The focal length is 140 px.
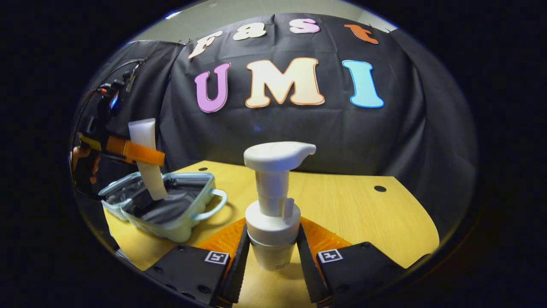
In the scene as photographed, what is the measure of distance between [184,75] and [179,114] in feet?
1.201

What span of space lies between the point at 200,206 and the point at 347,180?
581 millimetres

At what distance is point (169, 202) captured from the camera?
1.174 feet

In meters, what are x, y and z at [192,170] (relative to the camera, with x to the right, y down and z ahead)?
(-0.482, 0.087, 0.713)

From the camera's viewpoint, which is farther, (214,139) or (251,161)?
(214,139)

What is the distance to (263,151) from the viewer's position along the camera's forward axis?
0.282ft

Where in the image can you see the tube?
[147,165]

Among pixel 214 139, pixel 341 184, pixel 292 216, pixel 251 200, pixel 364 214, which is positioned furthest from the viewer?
pixel 214 139

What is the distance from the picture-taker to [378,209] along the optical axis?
12.52 inches

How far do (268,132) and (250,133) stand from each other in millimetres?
99

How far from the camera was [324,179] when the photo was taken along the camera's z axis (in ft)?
1.880

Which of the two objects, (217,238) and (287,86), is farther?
(287,86)

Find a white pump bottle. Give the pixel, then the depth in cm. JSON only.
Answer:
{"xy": [272, 201], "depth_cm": 8.9}

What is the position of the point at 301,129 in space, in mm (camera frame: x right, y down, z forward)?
(127, -145, 606)

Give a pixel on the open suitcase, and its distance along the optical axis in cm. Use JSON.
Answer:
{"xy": [187, 220], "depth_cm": 23.7}

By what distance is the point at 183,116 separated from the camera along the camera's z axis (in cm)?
78.8

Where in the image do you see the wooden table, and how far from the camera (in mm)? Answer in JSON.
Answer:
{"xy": [363, 218], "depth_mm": 298}

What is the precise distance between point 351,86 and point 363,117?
0.583ft

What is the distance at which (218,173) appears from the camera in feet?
2.209

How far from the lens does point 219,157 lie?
80.4 centimetres

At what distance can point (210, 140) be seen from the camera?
2.522ft
